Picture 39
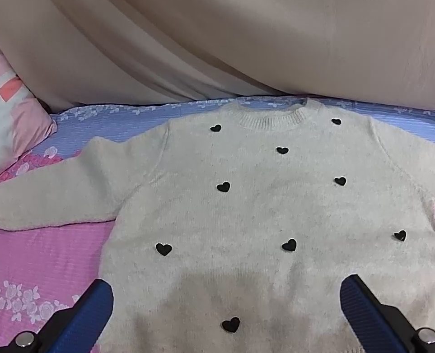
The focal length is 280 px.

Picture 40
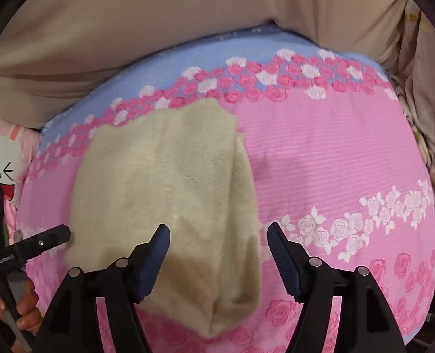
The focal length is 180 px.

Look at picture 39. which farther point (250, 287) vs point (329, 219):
Point (329, 219).
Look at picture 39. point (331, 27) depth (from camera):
36.1 centimeters.
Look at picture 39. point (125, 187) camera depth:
41.6 centimeters.
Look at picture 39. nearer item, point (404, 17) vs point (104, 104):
Point (404, 17).
